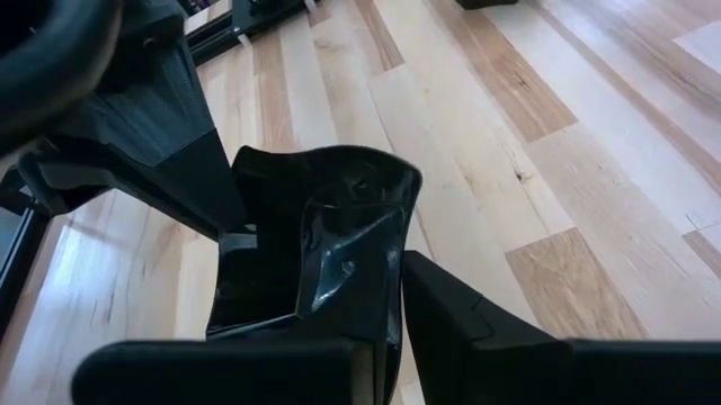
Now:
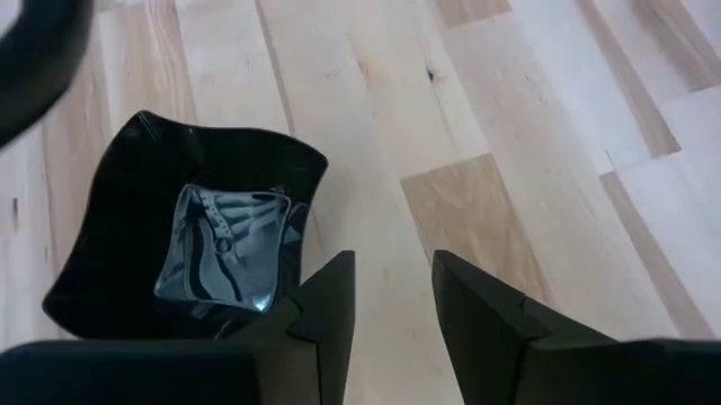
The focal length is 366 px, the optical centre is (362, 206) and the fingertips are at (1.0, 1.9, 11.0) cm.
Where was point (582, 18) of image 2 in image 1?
[643, 117]
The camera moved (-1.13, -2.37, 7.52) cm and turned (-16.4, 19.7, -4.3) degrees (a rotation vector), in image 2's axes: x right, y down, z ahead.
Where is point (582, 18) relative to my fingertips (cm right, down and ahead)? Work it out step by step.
In image 1: (643, 117)
Lens distortion: small
With the camera's turn undone = (643, 117) rotated by (16.4, -19.7, 4.3) degrees = (505, 39)
Disparity in x = 505 - 582 = -77 px
Pixels from centre = 505 - 362 = 143 px
Depth = (focal length * move right - pixels from centre * move ahead) / disparity = (366 * (-1.13) - 143 * 7.52) / (-77) = (-413.58 - 1075.36) / (-77) = -1488.94 / (-77) = 19.3 cm
Right of the camera ~ 11.7 cm
Down from the camera ~ -10.0 cm
From the fingertips = (right, down, depth) - fingertips = (11.7, -10.0, 19.3) - (1.0, 1.9, 11.0) = (10.7, -11.9, 8.3) cm
Between the fingers? no
